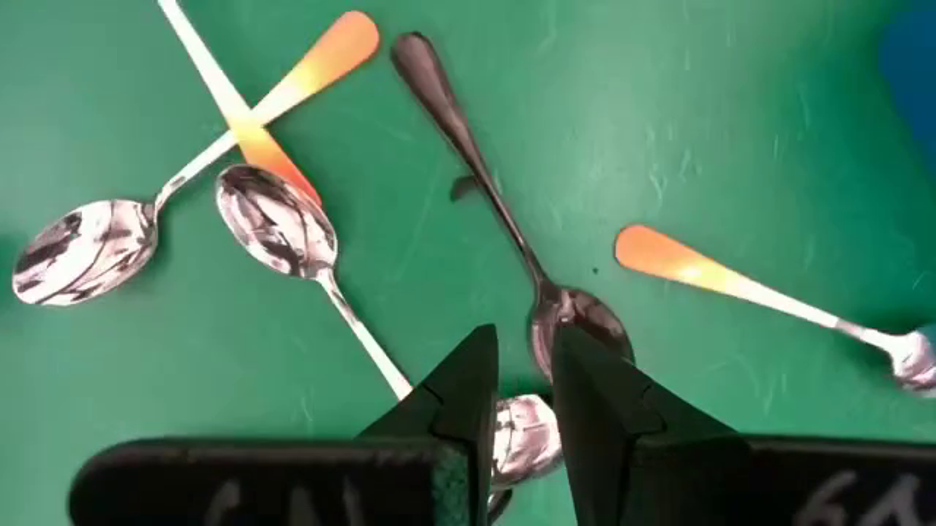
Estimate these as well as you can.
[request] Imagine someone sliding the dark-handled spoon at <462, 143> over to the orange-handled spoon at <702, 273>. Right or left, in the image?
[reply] right
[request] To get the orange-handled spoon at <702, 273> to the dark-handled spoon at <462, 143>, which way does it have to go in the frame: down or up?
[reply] up
